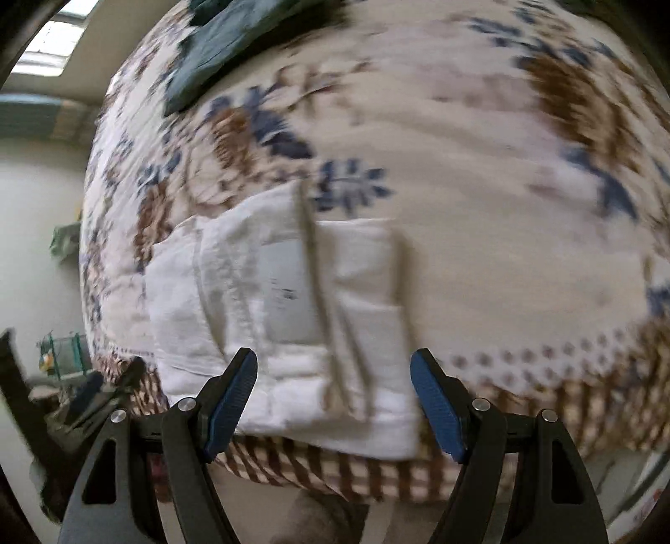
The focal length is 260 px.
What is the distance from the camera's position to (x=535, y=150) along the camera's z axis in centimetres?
14.5
